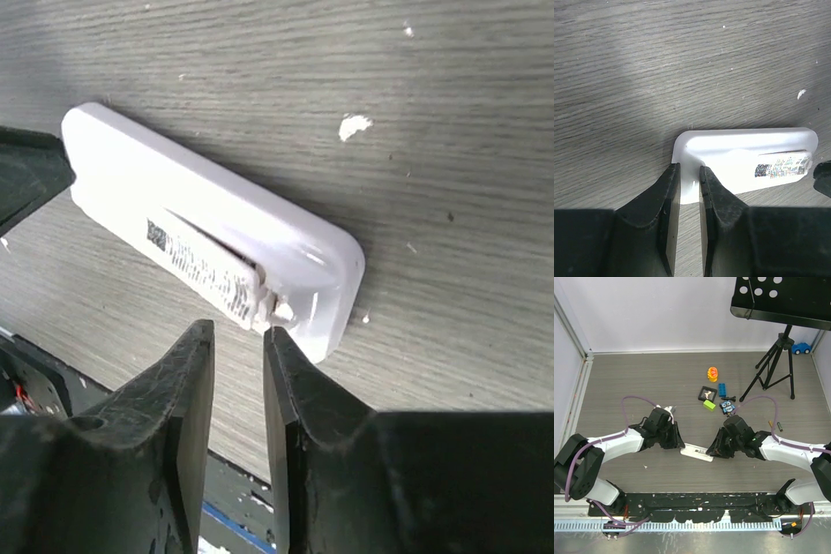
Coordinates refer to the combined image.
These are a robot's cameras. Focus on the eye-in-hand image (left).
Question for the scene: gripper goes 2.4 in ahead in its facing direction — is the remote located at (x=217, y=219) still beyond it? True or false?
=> false
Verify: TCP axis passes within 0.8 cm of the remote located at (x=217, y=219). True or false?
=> false
